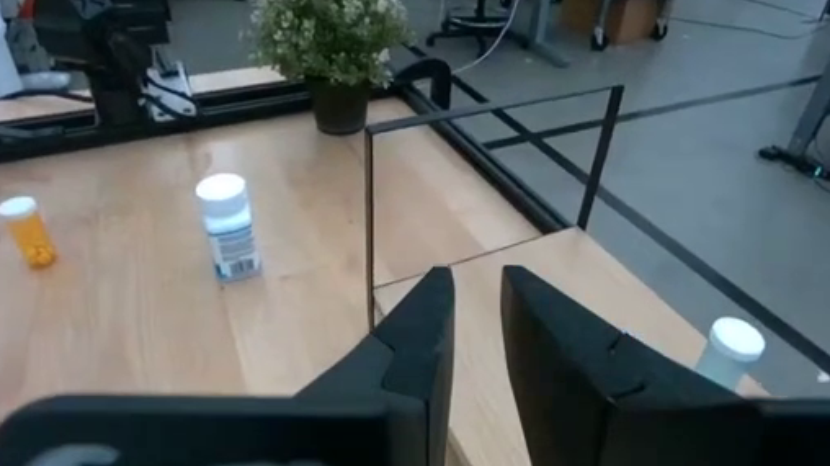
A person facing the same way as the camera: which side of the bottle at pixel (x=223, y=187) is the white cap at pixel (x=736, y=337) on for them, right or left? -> Right.
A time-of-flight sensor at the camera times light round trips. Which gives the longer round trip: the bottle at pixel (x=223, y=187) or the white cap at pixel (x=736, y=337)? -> The bottle.
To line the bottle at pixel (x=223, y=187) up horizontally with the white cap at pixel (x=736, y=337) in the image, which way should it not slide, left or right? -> Left.
